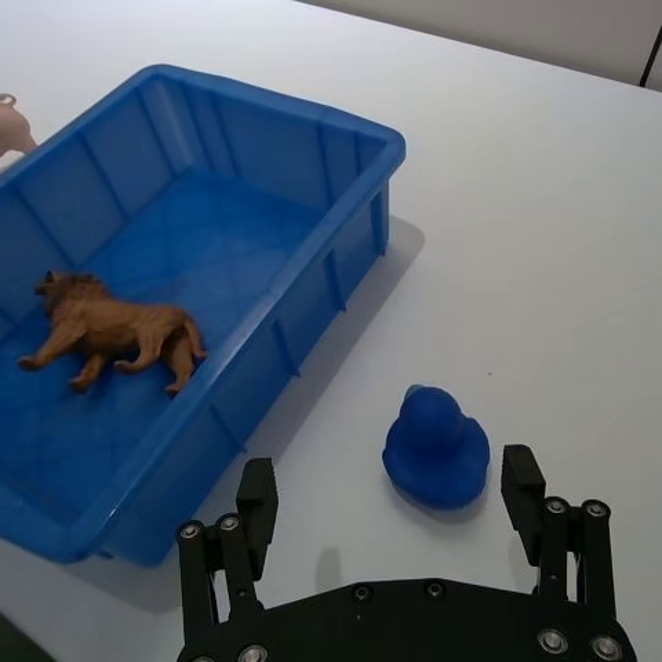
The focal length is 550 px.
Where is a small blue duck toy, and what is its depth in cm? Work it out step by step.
Pixel: (435, 455)
Endpoints: (390, 428), (486, 471)
Span in the image = sqrt((486 - 390)^2 + (471 - 428)^2) = 105 px
Physical span ≈ 4.5 cm
Distance = focal length * physical span / span in the image = 550 * 4.5 / 105 = 23.6 cm
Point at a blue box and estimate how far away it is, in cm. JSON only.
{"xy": [224, 199], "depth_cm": 35.8}
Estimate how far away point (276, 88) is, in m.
0.439
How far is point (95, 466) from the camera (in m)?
0.259
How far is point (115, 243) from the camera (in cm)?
33.8
